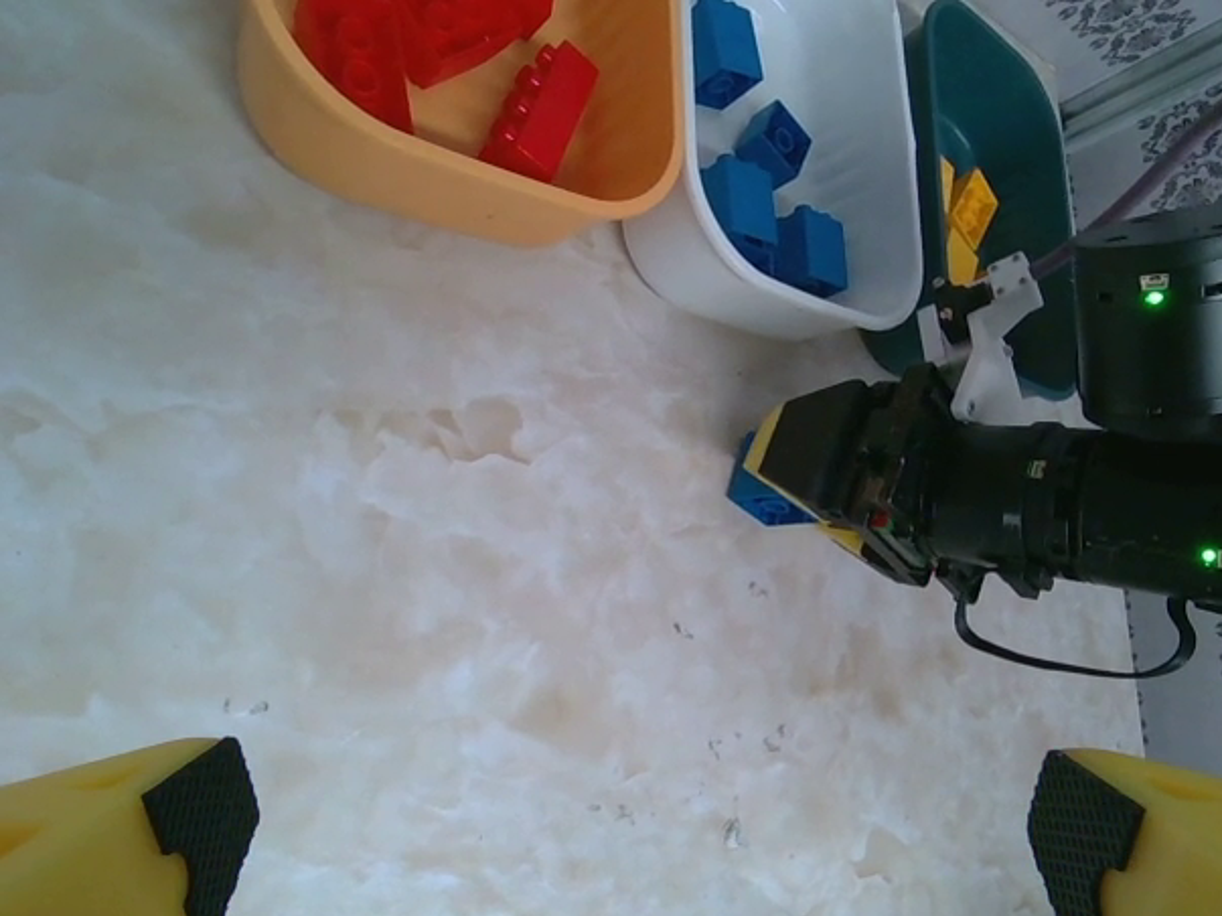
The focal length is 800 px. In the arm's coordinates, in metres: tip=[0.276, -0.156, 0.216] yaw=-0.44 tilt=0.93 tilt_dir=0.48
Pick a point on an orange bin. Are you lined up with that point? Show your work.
Orange bin: at (426, 177)
Where the gripper would land if lowered straight down: (229, 718)
Error right in the image ≈ 0.027 m
Error up in the image ≈ 0.173 m
Image right, in the arm's axes = (cos(yaw), sin(yaw)) = (cos(-0.44), sin(-0.44)) = (0.905, -0.426)
Image up, in the arm's axes = (-sin(yaw), cos(yaw)) = (0.426, 0.905)
Move = error right × image right + error up × image up = 0.027 × (0.905, -0.426) + 0.173 × (0.426, 0.905) = (0.098, 0.145) m
Goal = tip + move = (0.276, -0.156) + (0.098, 0.145) = (0.374, -0.011) m
Length of the move = √(0.098² + 0.145²) = 0.175 m
Lined up (within 0.02 m)? 0.175 ≥ 0.02, so no
